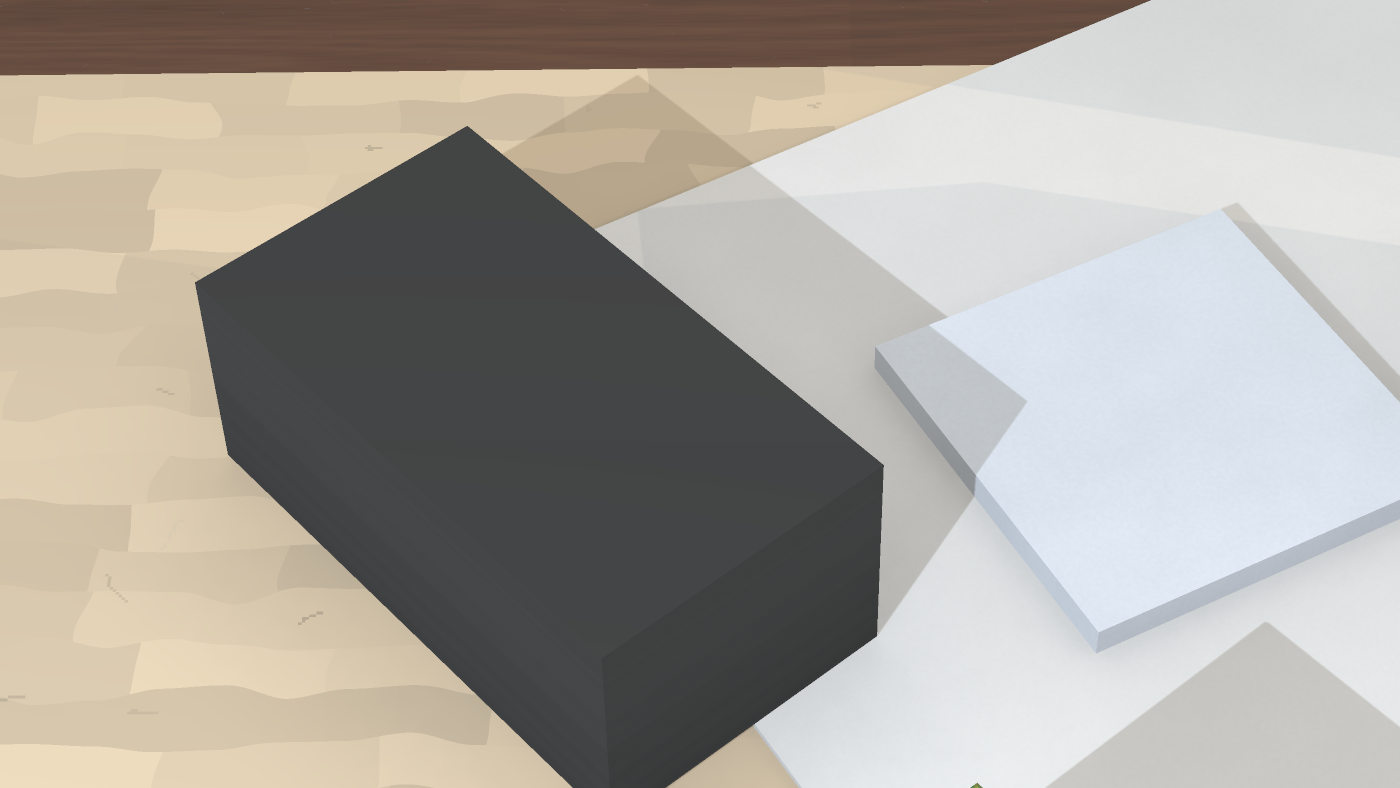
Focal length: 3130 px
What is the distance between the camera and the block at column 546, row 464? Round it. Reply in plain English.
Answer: The camera is 51 cm from the block at column 546, row 464.
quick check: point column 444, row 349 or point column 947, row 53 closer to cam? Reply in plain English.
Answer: That would be point column 444, row 349.
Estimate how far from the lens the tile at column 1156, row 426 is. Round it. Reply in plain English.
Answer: About 56 cm.
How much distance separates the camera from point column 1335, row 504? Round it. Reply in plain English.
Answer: It's about 55 cm away.
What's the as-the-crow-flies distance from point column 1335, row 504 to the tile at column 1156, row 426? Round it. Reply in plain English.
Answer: My estimate is 4 cm.
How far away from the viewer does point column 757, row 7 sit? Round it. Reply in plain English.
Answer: Its depth is about 170 cm.
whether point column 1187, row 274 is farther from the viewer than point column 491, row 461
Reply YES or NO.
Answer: YES
